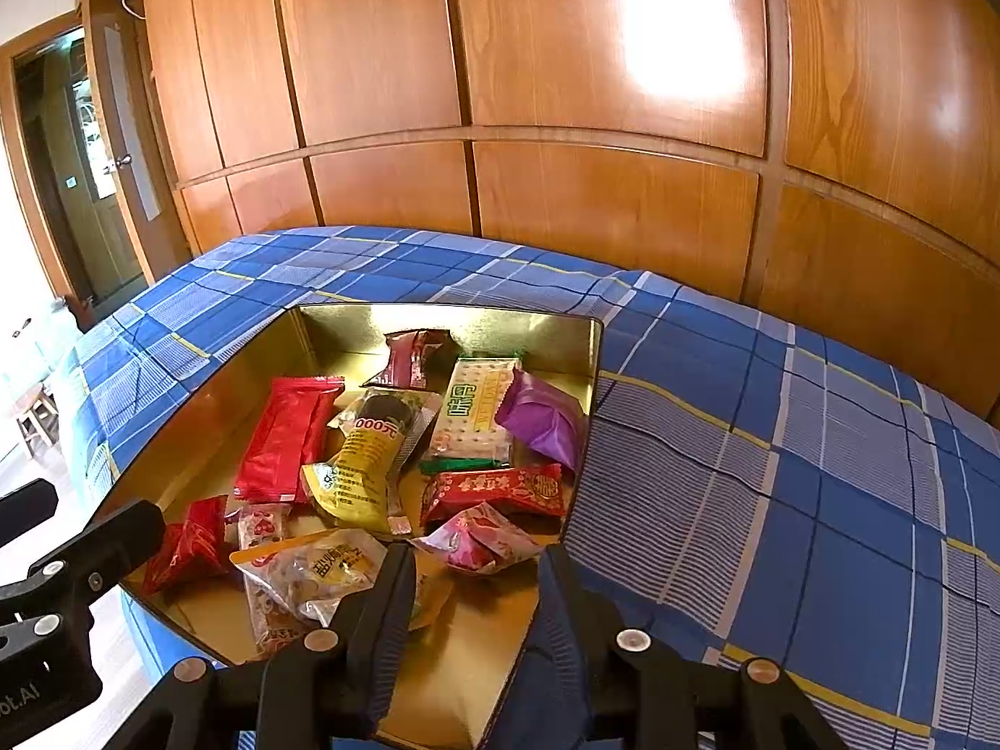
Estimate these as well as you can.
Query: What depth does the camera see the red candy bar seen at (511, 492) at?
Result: It's roughly 23.0cm from the lens.
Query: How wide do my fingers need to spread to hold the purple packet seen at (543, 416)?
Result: Approximately 5.2cm.
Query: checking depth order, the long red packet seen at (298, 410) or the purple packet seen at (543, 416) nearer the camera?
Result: The purple packet is the nearer one.
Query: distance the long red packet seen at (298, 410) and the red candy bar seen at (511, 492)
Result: I'd say 16.5cm.
